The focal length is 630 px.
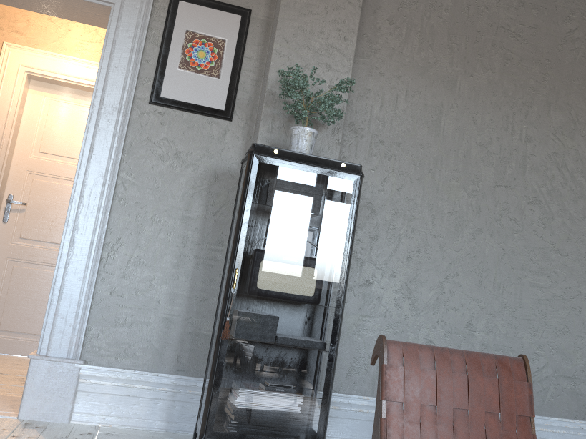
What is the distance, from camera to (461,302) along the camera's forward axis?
3789mm

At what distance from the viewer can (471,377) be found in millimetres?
1915

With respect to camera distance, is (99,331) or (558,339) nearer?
(99,331)

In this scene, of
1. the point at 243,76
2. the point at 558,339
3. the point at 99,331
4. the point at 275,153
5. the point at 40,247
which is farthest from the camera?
the point at 40,247

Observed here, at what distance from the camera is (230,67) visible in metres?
3.61

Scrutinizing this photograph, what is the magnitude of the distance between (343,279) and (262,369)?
553 millimetres

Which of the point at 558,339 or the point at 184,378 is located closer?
the point at 184,378

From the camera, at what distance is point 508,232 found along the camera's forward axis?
389cm

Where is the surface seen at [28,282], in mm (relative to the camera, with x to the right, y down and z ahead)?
(-2081, 497, 5177)

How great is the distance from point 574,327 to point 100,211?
2.93 metres

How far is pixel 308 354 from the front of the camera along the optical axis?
2953 millimetres

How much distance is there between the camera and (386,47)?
382 cm

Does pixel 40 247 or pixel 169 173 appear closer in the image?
pixel 169 173

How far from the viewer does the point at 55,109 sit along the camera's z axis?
17.4 feet

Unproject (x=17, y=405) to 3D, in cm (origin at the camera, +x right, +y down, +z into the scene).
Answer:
(-144, 97, 345)

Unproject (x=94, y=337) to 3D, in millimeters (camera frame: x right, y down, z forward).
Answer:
(-1018, 609, 3365)

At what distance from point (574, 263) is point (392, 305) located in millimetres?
1273

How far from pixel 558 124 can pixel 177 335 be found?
272 centimetres

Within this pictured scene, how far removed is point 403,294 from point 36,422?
2035 mm

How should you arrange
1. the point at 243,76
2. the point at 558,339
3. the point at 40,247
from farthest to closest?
the point at 40,247
the point at 558,339
the point at 243,76

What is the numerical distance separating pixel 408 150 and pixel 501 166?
0.63 meters

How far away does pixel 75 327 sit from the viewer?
3.33 metres

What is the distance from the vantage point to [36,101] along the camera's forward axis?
5.29 meters
